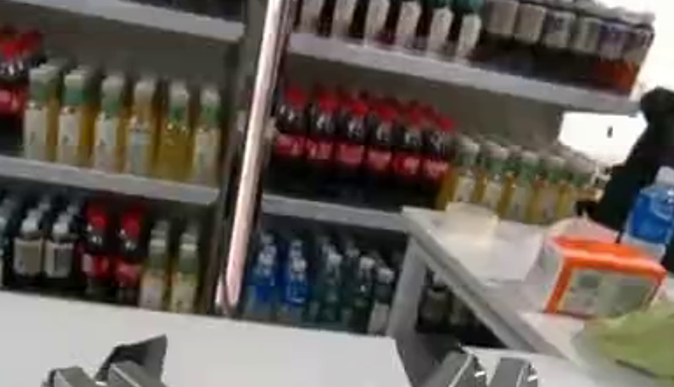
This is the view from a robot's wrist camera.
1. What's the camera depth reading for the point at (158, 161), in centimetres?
126 centimetres
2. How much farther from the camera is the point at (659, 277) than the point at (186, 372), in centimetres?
35 centimetres
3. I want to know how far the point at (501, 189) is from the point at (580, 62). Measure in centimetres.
35 centimetres
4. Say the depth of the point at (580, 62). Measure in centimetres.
146 centimetres
